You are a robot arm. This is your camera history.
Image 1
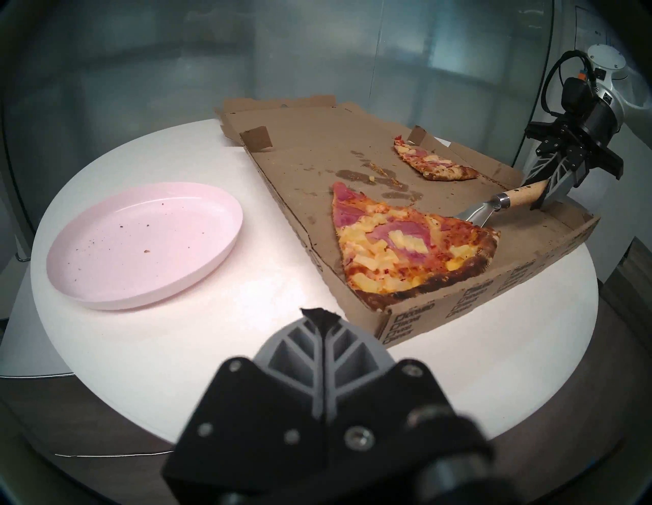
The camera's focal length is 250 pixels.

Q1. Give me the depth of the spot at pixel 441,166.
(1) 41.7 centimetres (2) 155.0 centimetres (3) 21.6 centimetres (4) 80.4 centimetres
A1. 1

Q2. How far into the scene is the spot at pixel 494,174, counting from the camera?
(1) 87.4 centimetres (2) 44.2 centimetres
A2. 2

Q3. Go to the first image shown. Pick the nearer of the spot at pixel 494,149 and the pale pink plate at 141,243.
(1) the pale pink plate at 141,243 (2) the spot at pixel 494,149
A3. 1

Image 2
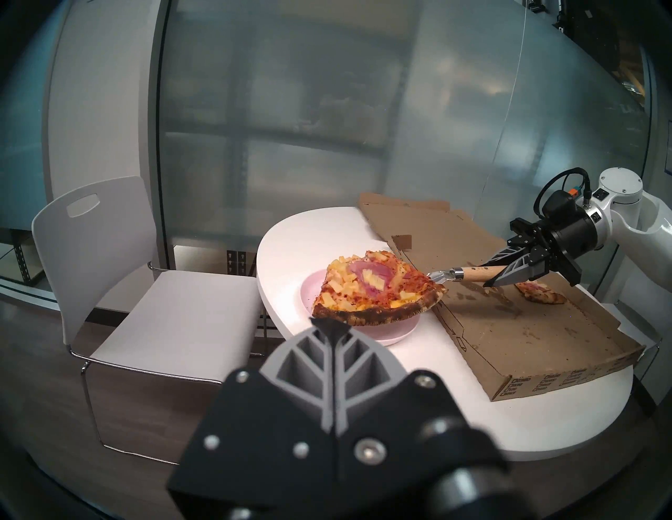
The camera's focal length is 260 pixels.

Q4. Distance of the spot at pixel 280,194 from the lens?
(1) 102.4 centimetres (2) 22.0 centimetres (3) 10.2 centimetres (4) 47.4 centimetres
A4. 1

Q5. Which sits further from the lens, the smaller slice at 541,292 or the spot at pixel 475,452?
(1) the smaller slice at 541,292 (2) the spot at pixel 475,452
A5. 1

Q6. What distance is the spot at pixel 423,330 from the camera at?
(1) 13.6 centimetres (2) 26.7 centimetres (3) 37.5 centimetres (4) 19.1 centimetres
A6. 3

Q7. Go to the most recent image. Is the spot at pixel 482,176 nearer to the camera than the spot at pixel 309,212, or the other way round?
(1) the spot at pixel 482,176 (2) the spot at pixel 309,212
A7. 2

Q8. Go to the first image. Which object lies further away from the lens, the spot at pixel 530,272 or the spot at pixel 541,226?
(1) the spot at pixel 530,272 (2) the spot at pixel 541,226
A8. 2

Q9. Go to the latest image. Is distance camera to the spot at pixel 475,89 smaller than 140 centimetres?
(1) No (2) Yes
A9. 2

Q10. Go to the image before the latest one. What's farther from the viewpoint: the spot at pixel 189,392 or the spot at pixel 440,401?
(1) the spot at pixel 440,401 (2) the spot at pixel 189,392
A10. 2

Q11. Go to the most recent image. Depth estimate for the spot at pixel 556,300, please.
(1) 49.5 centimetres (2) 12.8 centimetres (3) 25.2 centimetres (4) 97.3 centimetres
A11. 1

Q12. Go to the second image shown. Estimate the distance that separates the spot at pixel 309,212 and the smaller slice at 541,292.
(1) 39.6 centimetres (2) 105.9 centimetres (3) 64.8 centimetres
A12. 3

